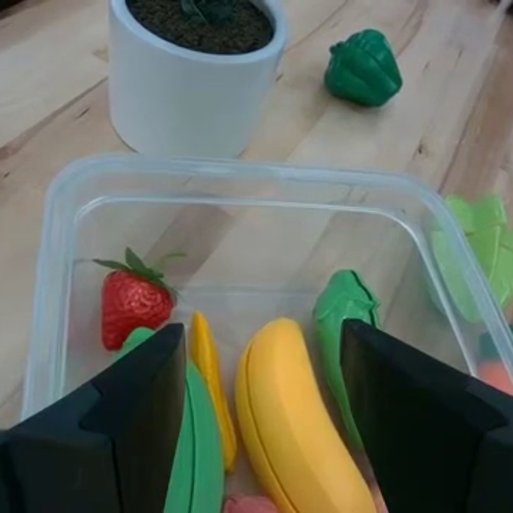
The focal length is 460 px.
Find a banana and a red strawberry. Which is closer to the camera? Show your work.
Banana: at (304, 465), depth ≈ 16.2 cm
Red strawberry: at (138, 297), depth ≈ 18.8 cm
Compare the depths: 16.2 < 18.8
Closer to the camera: banana
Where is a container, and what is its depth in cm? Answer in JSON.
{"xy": [364, 213], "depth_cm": 21.1}
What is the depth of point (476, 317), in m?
0.179
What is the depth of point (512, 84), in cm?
42.0
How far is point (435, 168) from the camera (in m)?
0.327
